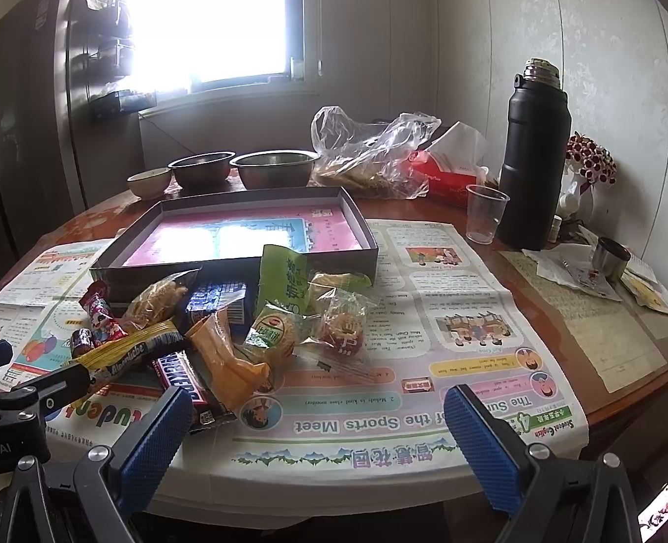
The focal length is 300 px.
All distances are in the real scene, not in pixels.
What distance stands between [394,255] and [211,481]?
11.67 inches

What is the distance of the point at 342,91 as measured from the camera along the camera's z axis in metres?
1.304

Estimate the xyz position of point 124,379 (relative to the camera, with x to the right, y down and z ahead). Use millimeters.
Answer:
(-161, 79, 180)

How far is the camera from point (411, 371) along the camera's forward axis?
0.204 m

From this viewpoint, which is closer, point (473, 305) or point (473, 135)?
point (473, 305)

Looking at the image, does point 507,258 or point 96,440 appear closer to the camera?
point 96,440

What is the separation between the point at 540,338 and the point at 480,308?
0.070 metres

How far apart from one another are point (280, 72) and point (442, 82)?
0.816 metres

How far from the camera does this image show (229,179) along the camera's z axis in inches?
27.80

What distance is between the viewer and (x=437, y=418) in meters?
0.169

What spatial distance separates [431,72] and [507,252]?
1400mm

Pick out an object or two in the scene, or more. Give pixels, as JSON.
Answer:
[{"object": "dried flowers", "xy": [590, 158]}]

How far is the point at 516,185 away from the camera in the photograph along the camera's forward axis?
1.215 ft

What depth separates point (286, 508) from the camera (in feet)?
0.420

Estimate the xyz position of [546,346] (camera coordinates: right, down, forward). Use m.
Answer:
(0.200, 0.064, 0.224)

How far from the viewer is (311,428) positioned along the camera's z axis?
0.536 ft

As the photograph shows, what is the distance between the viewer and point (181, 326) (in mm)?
212

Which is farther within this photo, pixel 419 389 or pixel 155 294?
pixel 155 294
